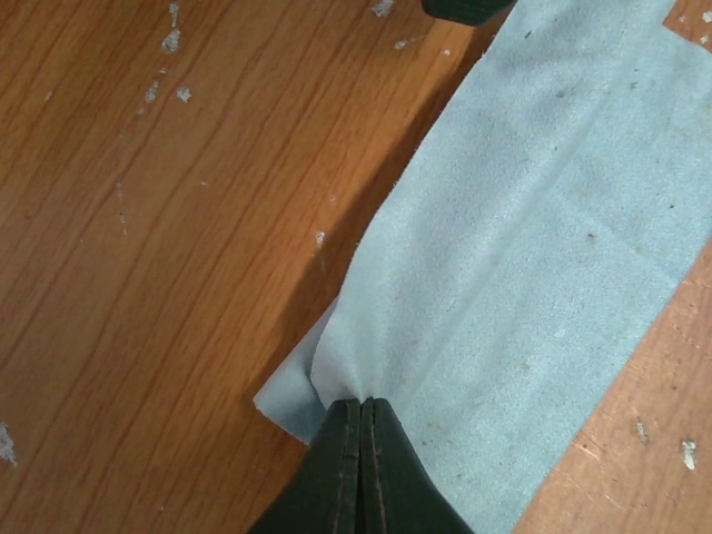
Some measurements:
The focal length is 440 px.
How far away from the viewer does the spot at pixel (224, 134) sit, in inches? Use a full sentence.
In this image, the depth of the spot at pixel (224, 134) is roughly 4.6 in.
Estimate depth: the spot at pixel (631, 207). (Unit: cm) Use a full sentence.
The camera is separated from the spot at pixel (631, 207) by 10.7 cm.
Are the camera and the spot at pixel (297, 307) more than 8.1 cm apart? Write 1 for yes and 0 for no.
1
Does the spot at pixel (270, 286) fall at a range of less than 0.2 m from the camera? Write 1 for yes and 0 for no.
1
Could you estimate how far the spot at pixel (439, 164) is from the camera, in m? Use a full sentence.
The spot at pixel (439, 164) has a depth from the camera of 0.106 m.
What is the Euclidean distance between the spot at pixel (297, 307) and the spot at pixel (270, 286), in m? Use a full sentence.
In the real scene, the spot at pixel (297, 307) and the spot at pixel (270, 286) are separated by 0.009 m, point to point.
